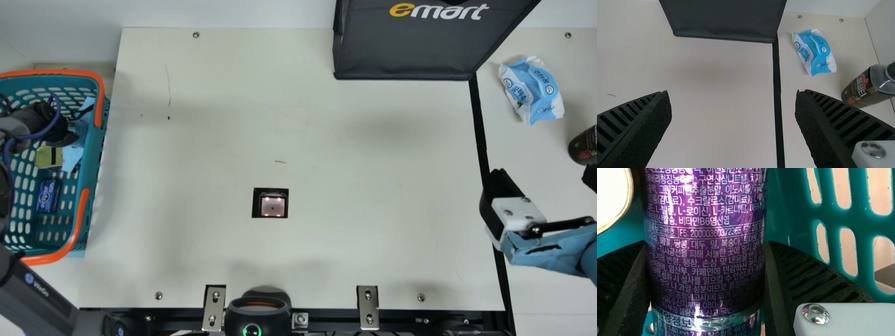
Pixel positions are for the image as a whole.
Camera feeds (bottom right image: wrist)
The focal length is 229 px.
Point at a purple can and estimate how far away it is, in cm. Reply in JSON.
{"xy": [705, 195], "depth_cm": 8.5}
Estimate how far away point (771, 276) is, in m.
0.095
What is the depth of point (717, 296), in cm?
9.4
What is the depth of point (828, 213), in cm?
11.3
